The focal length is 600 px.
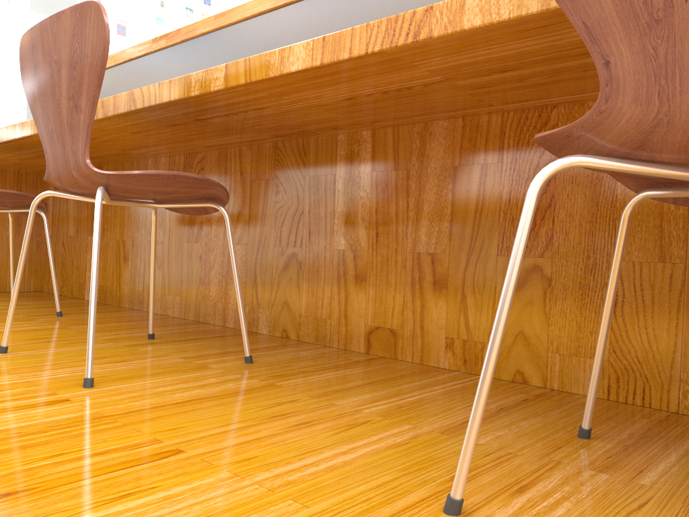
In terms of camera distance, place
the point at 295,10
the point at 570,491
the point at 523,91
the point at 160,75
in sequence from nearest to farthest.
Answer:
the point at 570,491 < the point at 523,91 < the point at 295,10 < the point at 160,75

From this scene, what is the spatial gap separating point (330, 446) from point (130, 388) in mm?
445

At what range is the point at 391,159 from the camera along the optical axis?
56.8 inches

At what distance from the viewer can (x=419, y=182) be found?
1387mm

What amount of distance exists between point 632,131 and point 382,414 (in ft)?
1.91

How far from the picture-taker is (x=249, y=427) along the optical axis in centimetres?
85

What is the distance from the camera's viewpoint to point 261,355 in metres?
1.41

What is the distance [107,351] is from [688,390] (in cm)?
119

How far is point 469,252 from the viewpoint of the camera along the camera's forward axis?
1297mm

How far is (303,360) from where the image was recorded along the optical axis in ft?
4.49

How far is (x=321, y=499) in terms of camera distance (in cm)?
62

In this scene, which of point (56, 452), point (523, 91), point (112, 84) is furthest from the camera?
point (112, 84)

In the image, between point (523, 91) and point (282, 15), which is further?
point (282, 15)

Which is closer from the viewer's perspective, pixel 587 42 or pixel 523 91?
pixel 587 42

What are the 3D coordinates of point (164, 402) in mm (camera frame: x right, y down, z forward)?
(-291, 232, 965)

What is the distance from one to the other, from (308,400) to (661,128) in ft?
2.28

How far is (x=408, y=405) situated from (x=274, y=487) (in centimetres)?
41

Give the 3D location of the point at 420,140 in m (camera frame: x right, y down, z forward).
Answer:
(0.18, -0.27, 1.39)

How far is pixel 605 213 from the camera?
43.7 inches

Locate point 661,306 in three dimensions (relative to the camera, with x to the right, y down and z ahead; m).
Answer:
(0.55, 0.08, 1.05)

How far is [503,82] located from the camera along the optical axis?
40.5 inches

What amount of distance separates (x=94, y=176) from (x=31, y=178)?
1872 mm

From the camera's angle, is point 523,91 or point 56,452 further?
point 523,91
